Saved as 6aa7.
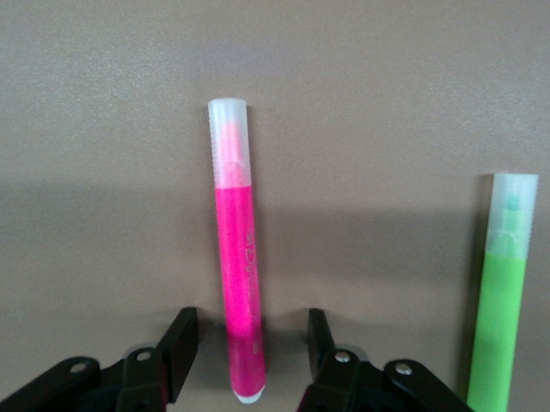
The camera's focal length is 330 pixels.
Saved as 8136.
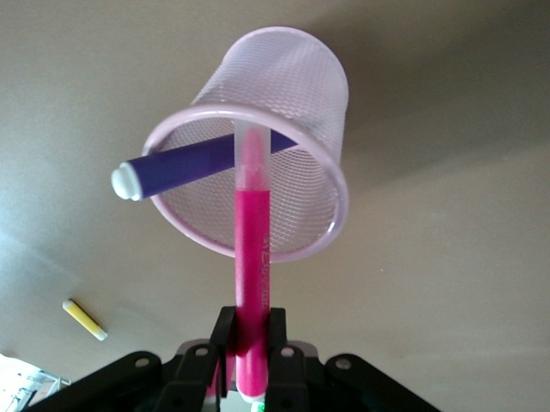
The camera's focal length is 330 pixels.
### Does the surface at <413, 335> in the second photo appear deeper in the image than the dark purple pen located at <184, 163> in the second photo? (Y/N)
Y

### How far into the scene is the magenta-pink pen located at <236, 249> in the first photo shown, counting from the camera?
13.6 cm

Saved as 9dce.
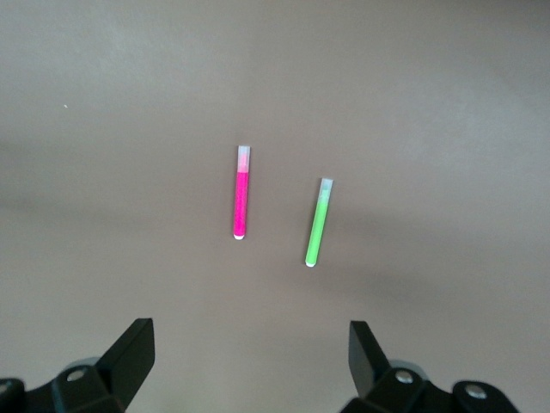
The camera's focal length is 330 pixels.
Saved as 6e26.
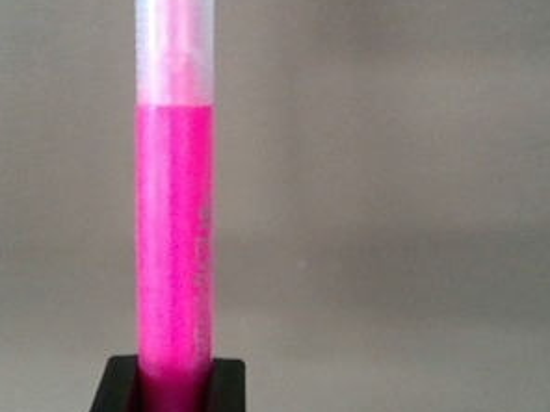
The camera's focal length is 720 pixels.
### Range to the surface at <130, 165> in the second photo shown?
12.2 cm

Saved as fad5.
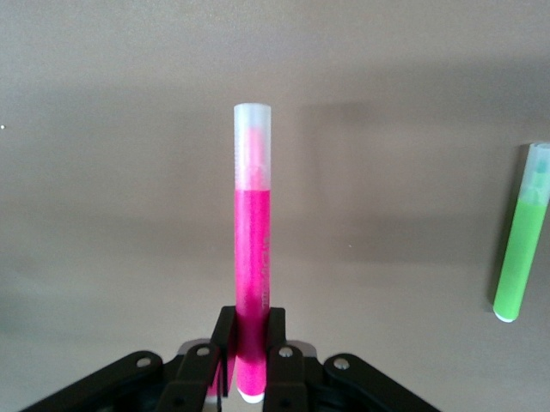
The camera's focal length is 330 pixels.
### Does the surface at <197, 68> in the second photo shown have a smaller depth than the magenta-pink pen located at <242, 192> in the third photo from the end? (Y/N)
Y

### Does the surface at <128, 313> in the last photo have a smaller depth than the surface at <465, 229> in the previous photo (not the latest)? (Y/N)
N

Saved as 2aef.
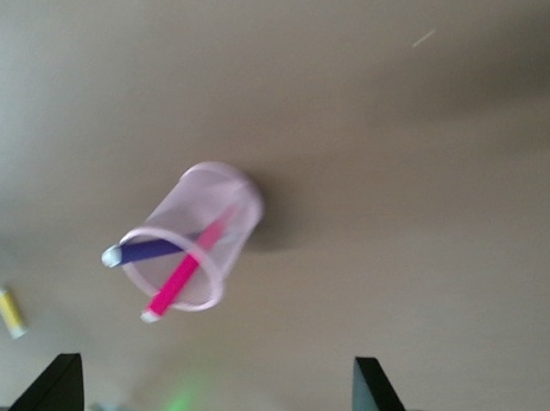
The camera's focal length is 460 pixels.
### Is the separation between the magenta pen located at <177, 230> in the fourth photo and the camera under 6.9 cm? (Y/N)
N

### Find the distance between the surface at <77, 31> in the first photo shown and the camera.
13.7 cm

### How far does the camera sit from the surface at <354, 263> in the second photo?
31.8 cm

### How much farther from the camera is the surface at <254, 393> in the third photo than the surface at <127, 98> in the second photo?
31.4 cm

